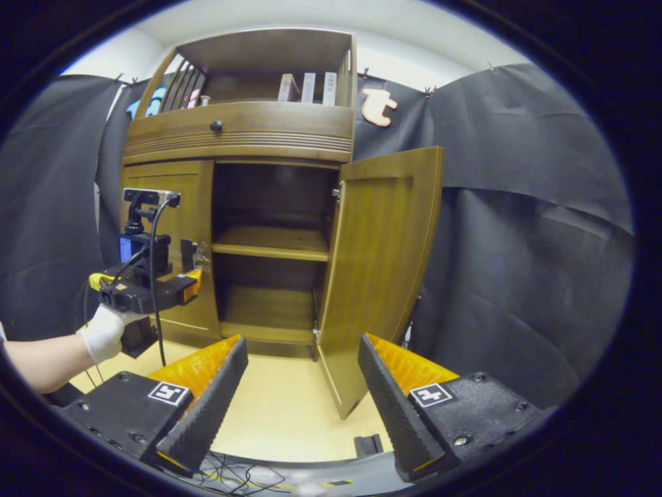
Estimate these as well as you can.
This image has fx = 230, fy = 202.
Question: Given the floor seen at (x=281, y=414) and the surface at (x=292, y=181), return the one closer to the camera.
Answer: The floor seen at (x=281, y=414) is closest.

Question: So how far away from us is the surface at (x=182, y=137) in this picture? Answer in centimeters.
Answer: That's 33.7 centimeters.

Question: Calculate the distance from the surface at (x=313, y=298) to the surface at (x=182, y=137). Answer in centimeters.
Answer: Around 72.4 centimeters, point to point.

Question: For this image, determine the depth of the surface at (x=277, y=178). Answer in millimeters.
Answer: Close to 718 millimeters.

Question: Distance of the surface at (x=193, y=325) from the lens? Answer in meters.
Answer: It's about 0.495 meters away.

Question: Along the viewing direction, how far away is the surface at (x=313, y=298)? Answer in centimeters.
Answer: Around 80.2 centimeters.

